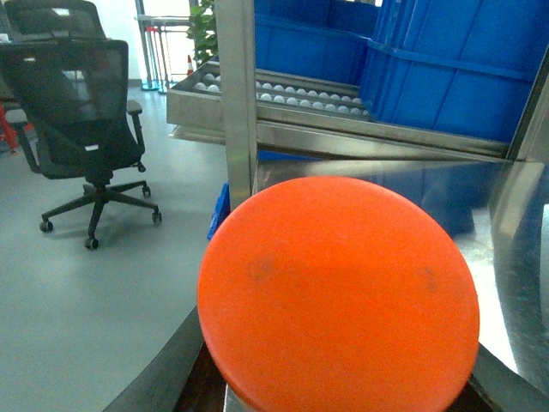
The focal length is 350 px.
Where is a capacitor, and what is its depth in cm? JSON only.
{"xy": [338, 295], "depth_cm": 6.1}
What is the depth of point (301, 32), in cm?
111.9
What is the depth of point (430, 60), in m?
0.719
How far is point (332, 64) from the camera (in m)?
1.178
